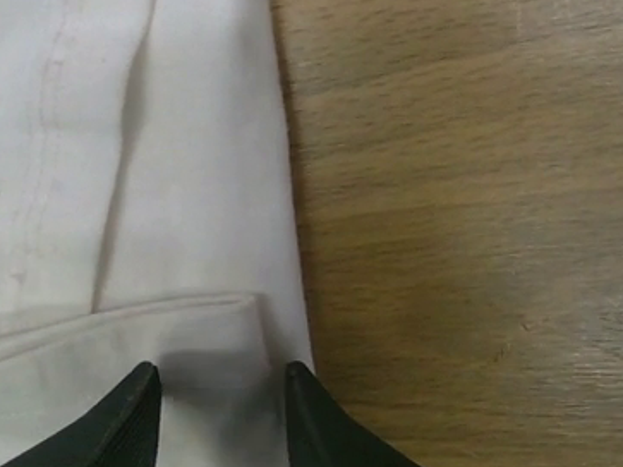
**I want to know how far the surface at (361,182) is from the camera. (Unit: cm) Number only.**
14.1

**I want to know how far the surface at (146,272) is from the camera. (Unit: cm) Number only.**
14.5

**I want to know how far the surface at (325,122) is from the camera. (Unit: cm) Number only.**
13.9

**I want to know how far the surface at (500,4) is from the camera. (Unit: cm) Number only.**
13.0

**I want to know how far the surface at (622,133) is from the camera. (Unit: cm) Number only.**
13.1

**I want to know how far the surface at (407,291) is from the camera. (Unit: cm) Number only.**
14.4

